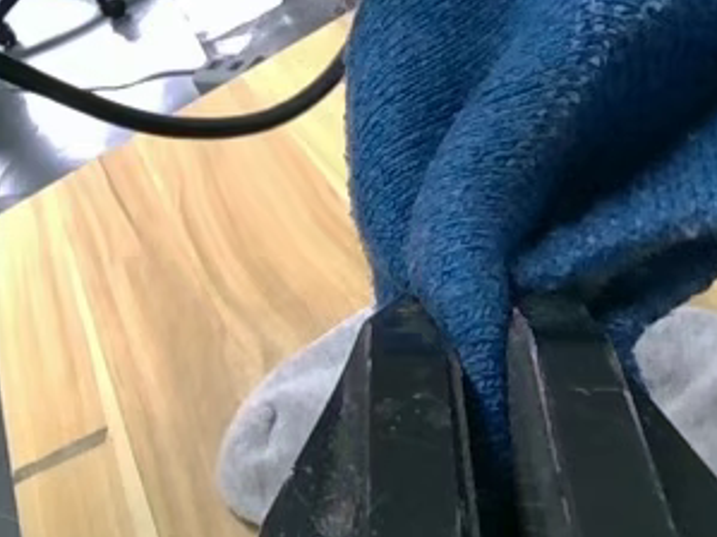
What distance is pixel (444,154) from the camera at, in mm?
98 millimeters.

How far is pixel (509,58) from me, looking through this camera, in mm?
94 millimeters.

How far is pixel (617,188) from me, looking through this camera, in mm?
93 millimeters.

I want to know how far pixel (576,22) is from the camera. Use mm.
87 millimeters.

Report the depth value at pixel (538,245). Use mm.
94 millimeters.

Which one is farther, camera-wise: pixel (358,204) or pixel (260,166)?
Pixel (260,166).

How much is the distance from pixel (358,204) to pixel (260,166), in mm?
380 millimeters.

